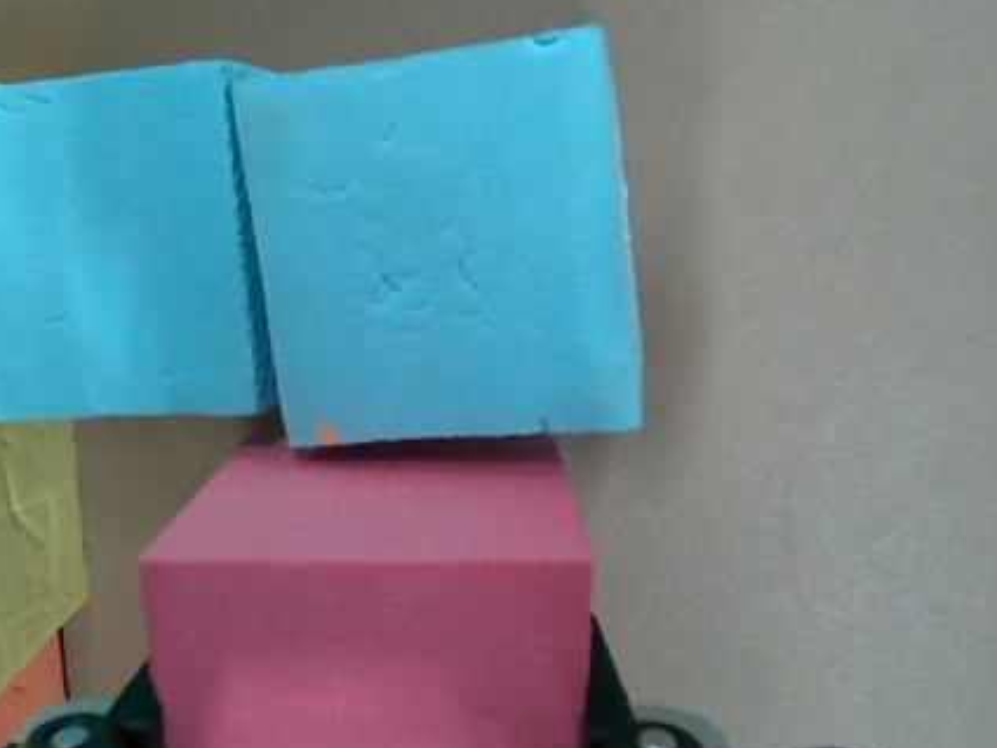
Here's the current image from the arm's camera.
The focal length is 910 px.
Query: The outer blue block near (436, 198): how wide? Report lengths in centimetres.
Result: About 5.7 cm.
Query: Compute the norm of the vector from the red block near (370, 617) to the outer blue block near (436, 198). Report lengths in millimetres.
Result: About 60 mm.
